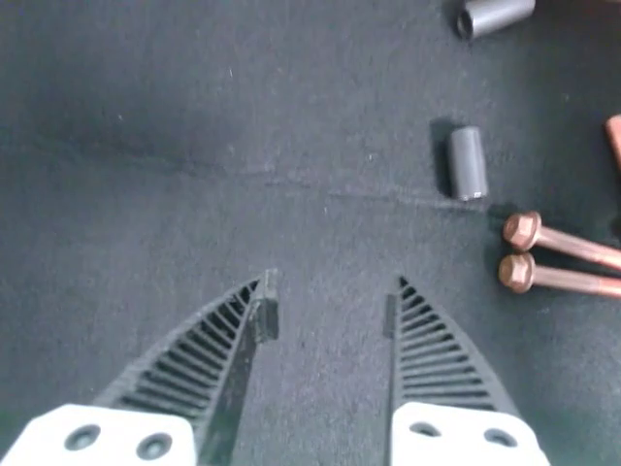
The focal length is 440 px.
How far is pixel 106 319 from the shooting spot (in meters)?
0.218

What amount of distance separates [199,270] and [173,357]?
12.7cm

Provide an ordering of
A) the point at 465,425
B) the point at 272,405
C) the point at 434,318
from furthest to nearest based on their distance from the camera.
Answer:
the point at 272,405 → the point at 434,318 → the point at 465,425

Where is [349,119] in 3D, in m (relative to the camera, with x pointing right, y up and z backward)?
(0.024, 0.054, -0.221)

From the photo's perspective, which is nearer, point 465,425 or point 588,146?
point 465,425

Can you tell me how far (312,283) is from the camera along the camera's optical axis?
219mm

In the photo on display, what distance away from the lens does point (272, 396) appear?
21.9cm

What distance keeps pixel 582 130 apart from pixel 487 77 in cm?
5.5

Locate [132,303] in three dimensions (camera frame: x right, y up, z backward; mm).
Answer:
(-84, -38, -218)

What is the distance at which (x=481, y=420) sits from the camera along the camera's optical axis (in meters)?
0.079

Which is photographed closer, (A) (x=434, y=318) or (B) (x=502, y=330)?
(A) (x=434, y=318)

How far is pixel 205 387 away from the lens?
0.088m

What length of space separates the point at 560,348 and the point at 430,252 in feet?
0.262

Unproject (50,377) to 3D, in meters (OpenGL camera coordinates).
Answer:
(-0.123, -0.073, -0.217)

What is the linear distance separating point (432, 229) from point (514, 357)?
0.248 feet

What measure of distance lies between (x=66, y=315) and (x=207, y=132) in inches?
4.46

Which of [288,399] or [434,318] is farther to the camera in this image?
[288,399]

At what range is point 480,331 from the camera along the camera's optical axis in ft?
0.724

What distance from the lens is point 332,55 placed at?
0.221 meters

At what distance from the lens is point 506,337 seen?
221 millimetres

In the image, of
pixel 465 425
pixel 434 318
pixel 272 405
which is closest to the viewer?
pixel 465 425

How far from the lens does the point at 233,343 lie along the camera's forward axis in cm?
10.1

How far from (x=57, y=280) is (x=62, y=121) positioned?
7.8cm
